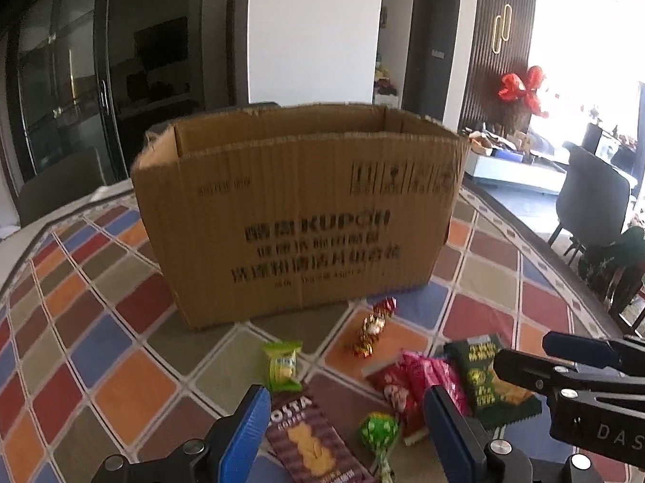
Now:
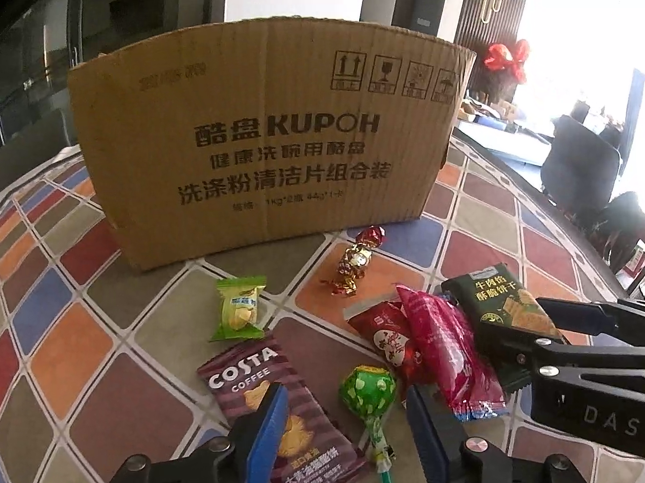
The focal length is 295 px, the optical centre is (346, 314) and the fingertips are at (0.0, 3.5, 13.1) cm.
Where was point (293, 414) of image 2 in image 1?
[323, 446]
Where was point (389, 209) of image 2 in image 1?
[400, 281]
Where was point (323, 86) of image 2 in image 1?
[344, 192]
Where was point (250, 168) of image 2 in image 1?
[288, 256]
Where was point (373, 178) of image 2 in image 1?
[386, 258]
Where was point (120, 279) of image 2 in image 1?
[178, 334]
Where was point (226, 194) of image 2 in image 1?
[269, 275]
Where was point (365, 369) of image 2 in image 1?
[375, 414]
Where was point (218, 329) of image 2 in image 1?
[266, 383]
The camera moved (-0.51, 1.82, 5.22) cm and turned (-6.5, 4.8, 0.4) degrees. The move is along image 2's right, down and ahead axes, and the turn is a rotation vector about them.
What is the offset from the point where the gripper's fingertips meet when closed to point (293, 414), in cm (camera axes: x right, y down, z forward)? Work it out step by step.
In image 1: (323, 446)
Lens distortion: small
Corrected for the turn = (323, 446) rotated by (6.5, -4.8, -0.4) degrees = (300, 409)
Disparity in x = 300 - 293 = 7 px, too small to triangulate
Estimated depth ~ 12.8 cm
Right of the camera ~ -2.4 cm
Down from the camera ~ 4.6 cm
Offset = (right, down, depth) - fingertips = (-2.4, 4.6, 12.8) - (0.0, 3.5, 13.1) = (-2.4, 1.1, -0.3) cm
Would the fingertips close on that exact spot? maybe
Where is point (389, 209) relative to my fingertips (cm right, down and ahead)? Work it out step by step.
In image 1: (400, 281)
Lens distortion: too large to triangulate
Estimated depth ~ 21.3 cm
Right of the camera ~ 3.2 cm
Down from the camera ~ -8.0 cm
Offset = (right, down, depth) - fingertips = (3.2, -8.0, 21.3) - (0.0, 3.5, 13.1) = (3.2, -11.5, 8.2) cm
Would the fingertips close on that exact spot? no
